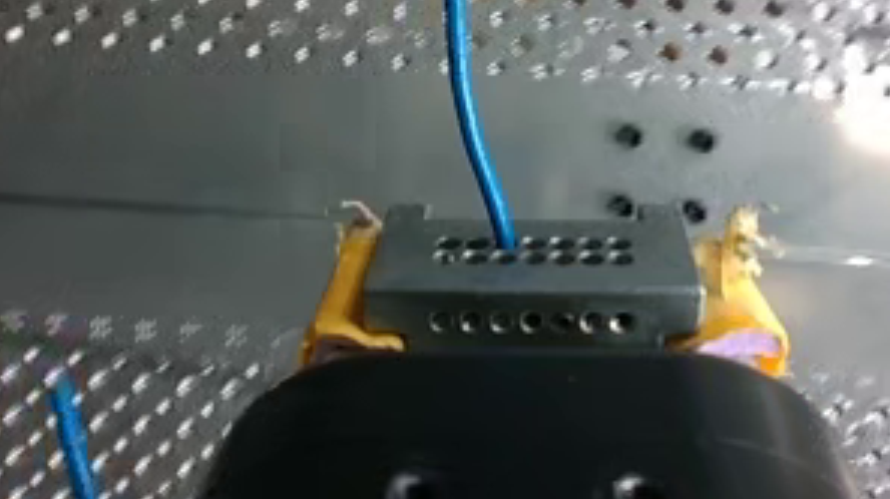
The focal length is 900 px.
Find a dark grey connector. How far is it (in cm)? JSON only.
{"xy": [527, 266], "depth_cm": 11.4}
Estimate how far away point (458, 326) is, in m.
0.114
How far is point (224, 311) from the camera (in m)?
0.398
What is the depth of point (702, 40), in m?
0.368
